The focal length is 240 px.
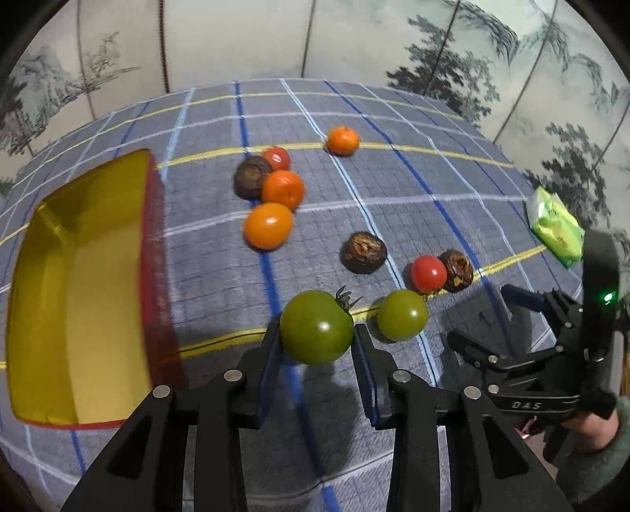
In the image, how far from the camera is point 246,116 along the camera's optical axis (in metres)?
0.31

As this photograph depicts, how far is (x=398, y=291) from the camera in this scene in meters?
0.16

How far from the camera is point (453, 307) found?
7.50 inches

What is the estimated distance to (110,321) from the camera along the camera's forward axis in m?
0.14

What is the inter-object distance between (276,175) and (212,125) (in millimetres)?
206

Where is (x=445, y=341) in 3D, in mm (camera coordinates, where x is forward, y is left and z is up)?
(173, -107, -62)

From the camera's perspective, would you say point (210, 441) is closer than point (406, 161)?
Yes

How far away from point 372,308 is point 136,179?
26.4cm

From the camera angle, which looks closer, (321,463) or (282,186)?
(321,463)

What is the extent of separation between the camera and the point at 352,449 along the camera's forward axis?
0.12 metres

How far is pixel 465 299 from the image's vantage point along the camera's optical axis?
19.6 centimetres

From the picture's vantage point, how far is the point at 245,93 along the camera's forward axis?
1.213 feet

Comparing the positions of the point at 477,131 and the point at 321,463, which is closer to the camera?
the point at 321,463

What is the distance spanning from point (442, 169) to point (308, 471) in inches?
15.53

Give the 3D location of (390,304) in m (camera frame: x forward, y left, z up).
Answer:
(0.151, -0.049, -0.025)

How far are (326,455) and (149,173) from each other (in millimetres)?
254

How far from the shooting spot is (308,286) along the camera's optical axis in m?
0.18

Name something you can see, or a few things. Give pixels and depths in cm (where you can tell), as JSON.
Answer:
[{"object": "green tomato", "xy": [316, 327], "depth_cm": 10.4}, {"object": "gold tin", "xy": [79, 284]}]
